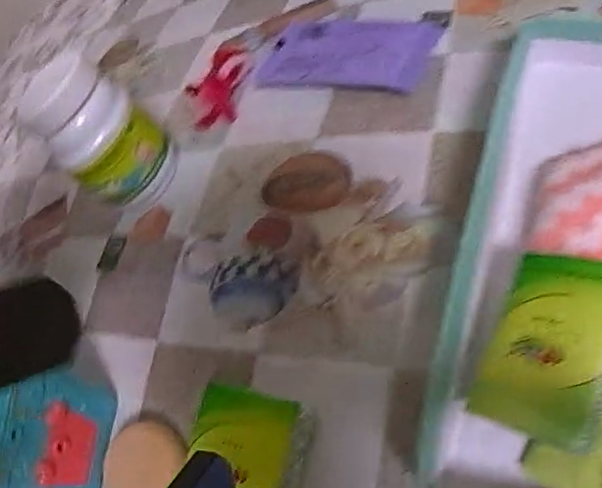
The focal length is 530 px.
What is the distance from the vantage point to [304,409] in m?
0.205

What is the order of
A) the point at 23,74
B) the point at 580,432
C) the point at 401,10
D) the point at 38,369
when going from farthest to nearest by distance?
the point at 23,74 > the point at 401,10 > the point at 580,432 > the point at 38,369

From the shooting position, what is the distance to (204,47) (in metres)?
0.403

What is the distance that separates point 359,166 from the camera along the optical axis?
0.274 metres

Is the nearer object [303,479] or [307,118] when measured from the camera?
[303,479]

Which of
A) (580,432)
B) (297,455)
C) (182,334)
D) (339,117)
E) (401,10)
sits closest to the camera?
(580,432)

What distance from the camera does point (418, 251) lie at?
235mm

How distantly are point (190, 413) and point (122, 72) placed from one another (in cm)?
32.6

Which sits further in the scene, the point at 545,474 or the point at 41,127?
the point at 41,127

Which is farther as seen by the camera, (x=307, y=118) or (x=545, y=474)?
(x=307, y=118)

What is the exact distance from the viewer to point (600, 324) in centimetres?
14.7

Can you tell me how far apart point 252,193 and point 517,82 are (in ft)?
0.499

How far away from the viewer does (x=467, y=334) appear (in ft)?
0.634

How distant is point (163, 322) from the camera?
282 millimetres

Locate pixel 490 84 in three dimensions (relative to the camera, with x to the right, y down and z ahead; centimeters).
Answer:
(9.8, -8.9, 26.6)

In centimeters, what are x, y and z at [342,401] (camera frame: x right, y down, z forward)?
(1.6, 6.6, 21.8)

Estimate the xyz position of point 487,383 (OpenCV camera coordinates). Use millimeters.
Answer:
(63, 48, 169)

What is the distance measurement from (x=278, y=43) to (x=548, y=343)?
0.264 metres

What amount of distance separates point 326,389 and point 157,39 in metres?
0.366

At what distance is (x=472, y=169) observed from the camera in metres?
0.244

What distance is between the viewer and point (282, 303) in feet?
0.833

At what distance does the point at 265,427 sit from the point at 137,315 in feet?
0.414

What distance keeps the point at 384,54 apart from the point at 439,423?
20.7cm
